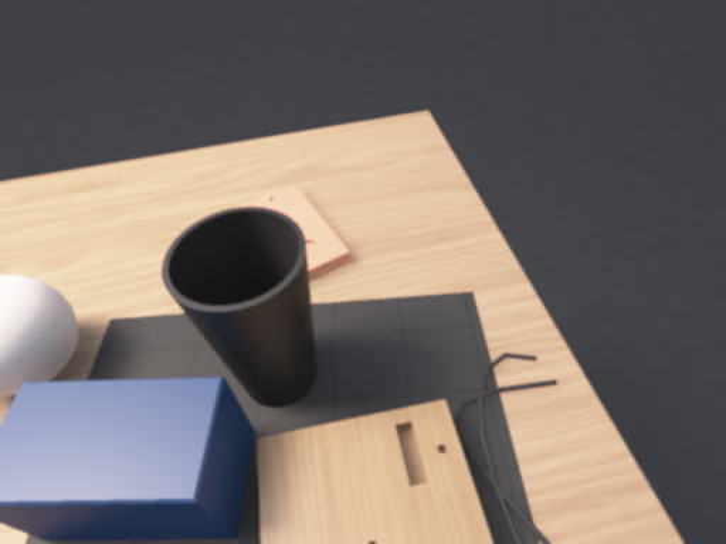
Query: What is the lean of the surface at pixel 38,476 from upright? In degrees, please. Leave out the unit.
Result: 90
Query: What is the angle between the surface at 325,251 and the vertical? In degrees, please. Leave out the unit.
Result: 90
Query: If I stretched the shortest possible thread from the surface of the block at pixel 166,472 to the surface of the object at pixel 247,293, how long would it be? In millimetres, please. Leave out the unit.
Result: 10
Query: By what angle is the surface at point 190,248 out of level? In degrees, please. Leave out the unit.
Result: 85
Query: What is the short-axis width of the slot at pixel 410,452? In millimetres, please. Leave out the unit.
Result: 9
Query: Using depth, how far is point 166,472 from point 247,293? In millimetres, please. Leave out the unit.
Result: 107
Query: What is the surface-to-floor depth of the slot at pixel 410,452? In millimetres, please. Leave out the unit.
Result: 11
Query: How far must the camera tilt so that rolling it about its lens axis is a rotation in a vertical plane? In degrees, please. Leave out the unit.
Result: 49
